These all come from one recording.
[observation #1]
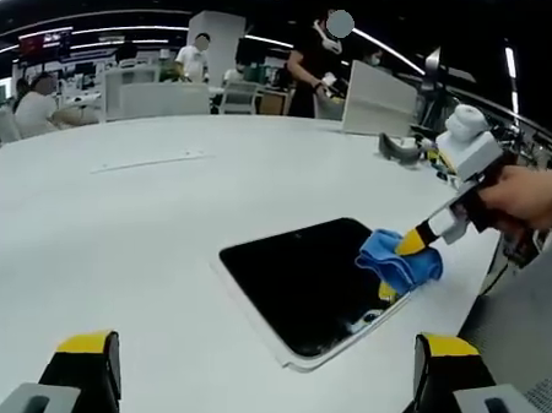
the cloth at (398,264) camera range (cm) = 27.5
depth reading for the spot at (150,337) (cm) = 17.4
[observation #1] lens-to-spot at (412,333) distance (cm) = 21.4
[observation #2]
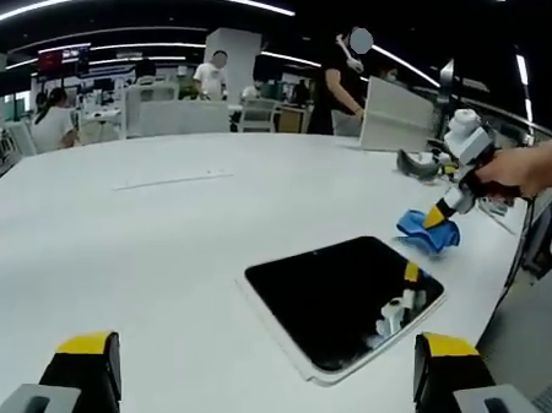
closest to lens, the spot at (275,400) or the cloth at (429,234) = spot at (275,400)
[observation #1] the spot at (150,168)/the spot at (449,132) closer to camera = spot at (449,132)
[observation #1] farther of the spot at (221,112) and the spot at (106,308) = spot at (221,112)
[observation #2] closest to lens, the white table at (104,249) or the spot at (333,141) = white table at (104,249)
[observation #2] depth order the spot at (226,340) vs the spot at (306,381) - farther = spot at (226,340)
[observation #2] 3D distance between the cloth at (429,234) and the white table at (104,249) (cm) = 48.7
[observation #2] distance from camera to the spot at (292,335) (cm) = 21.2
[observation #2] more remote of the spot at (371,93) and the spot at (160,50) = spot at (160,50)
